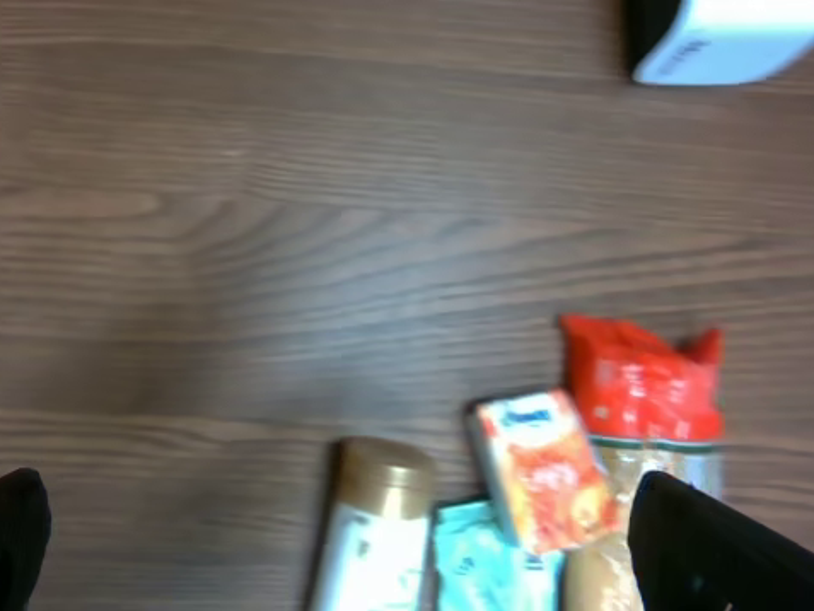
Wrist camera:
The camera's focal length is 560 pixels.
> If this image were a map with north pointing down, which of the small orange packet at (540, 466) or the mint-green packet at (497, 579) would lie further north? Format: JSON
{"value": "the mint-green packet"}
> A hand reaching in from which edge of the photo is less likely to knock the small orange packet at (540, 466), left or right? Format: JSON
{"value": "left"}
